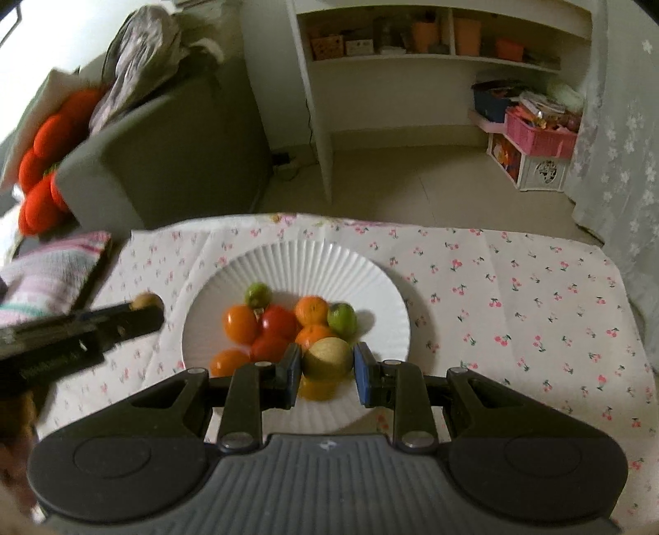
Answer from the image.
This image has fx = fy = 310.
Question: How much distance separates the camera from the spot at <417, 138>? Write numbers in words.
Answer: One hundred seventeen centimetres.

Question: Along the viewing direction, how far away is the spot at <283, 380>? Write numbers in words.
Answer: Ten centimetres.

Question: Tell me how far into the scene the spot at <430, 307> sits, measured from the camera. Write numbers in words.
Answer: Thirty centimetres.

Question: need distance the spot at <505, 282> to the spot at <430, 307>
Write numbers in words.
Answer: Ten centimetres.

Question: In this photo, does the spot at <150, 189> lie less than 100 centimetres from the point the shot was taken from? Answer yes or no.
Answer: Yes.

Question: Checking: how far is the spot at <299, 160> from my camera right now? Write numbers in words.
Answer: One hundred twenty centimetres.

